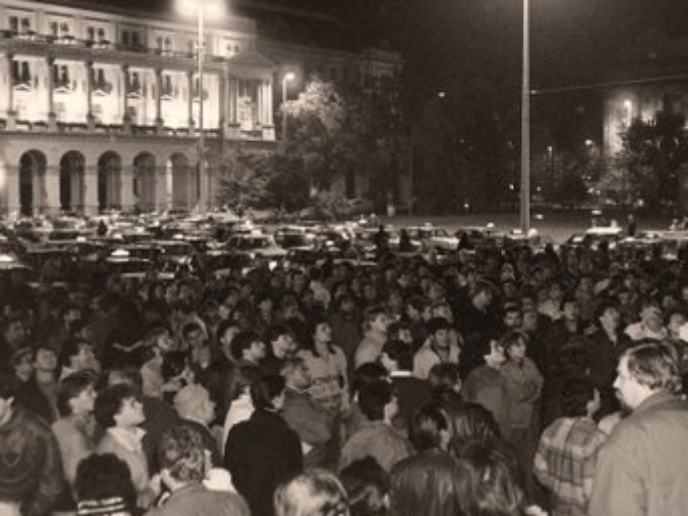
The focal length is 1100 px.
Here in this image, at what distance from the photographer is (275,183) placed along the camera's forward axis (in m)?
62.5

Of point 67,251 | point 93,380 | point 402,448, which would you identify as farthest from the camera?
point 67,251

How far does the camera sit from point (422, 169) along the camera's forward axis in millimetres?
66586

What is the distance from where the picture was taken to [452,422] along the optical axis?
20.2 ft

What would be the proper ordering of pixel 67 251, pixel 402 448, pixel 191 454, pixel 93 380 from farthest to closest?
pixel 67 251 > pixel 93 380 > pixel 402 448 > pixel 191 454

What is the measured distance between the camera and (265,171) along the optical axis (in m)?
63.0

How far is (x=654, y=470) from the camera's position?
13.9 ft

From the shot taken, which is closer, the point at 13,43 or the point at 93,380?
the point at 93,380

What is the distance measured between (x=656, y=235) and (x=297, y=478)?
2985 centimetres

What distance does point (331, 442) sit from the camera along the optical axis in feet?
26.9

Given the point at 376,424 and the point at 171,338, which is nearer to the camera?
the point at 376,424

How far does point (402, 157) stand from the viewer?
69.0m

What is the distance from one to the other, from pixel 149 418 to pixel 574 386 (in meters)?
3.28

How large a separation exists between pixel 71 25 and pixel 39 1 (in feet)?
11.6

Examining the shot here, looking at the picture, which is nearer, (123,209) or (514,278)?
(514,278)

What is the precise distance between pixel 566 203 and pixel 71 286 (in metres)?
53.2

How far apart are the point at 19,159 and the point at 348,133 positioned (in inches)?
864

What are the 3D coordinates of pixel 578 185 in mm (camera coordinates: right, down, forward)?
(14532, -4468, 67096)

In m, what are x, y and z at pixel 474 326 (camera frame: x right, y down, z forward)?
(1.37, 0.72, 11.47)

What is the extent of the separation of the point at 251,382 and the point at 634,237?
2418 cm

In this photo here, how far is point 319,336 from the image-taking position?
29.3 ft

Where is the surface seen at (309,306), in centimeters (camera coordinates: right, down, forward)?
(-35, 51, 1172)

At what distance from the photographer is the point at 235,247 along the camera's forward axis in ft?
97.5
